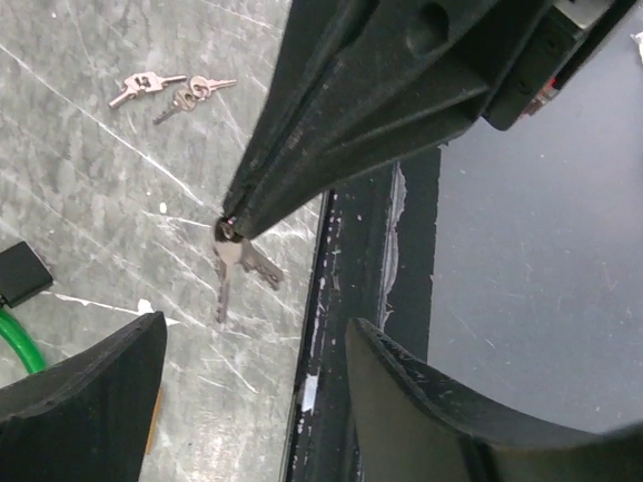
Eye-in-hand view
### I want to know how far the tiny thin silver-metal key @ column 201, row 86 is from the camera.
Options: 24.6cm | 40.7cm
40.7cm

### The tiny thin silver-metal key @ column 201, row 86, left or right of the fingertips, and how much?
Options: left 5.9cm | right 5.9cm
left 5.9cm

